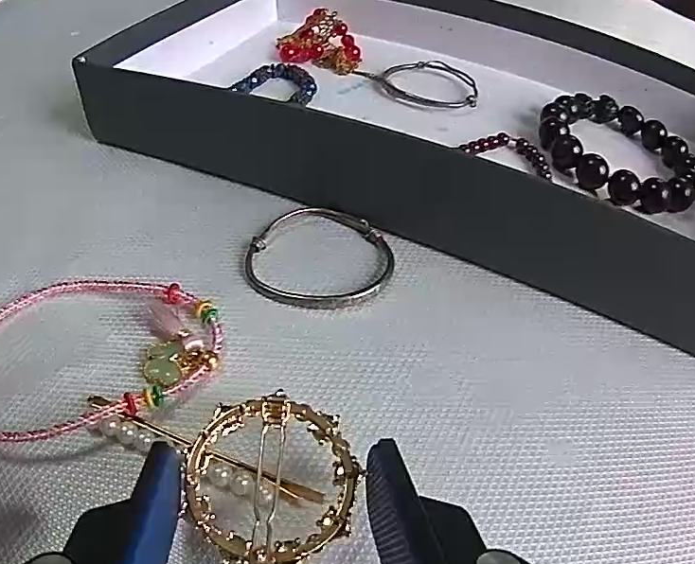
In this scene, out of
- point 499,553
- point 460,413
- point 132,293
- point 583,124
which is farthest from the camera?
point 583,124

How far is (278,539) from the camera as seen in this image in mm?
123

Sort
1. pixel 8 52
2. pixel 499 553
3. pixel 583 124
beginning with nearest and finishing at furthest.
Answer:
pixel 499 553 < pixel 583 124 < pixel 8 52

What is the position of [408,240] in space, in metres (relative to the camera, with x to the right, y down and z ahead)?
(0.021, -0.014, 0.203)

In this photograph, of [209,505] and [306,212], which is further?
[306,212]

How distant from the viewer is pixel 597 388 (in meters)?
0.163

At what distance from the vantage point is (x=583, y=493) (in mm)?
138

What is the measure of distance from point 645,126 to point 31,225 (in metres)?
0.284

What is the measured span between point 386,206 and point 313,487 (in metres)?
0.100

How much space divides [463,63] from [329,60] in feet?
0.251

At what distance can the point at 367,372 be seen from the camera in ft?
0.533

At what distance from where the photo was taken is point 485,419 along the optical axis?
15.4 centimetres

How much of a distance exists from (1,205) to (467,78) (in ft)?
0.757

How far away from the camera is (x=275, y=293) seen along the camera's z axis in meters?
0.179

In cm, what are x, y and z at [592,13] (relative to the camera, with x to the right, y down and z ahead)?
(21.2, -22.6, 42.5)

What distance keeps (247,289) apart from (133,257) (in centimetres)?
4.3

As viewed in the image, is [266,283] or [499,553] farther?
[266,283]

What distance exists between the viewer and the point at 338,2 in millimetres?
322

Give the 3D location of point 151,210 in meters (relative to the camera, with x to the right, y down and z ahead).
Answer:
(-0.072, -0.027, 0.208)

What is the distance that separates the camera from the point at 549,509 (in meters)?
0.135

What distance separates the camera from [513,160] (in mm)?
239

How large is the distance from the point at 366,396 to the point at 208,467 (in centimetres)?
4.8

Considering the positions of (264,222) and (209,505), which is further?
(264,222)
